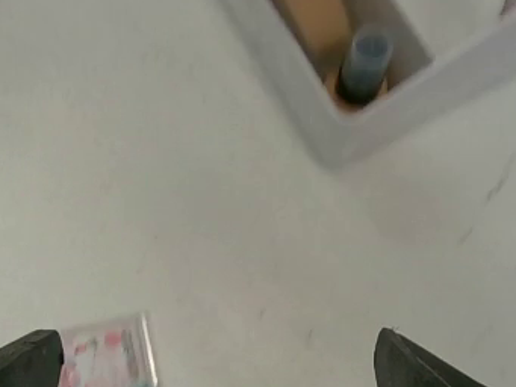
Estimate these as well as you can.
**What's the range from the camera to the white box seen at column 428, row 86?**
Around 299 mm.

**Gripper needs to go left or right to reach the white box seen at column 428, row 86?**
Right!

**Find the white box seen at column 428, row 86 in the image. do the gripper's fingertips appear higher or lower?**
Lower.

